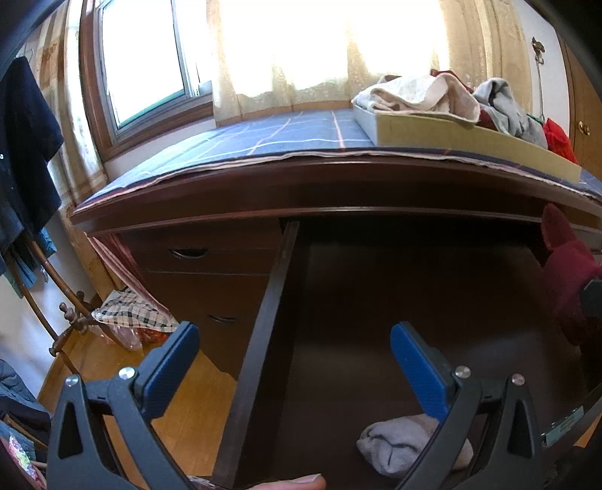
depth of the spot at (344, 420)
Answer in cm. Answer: About 14.9 centimetres from the camera.
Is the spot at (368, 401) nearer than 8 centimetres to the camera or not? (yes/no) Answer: No
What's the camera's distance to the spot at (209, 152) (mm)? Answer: That's 259 millimetres.
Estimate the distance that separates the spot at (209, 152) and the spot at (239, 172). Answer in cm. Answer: About 11.6 centimetres, straight-line.
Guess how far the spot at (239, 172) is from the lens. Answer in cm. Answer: 18.3 centimetres or so.
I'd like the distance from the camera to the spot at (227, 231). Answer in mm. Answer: Close to 279 millimetres.
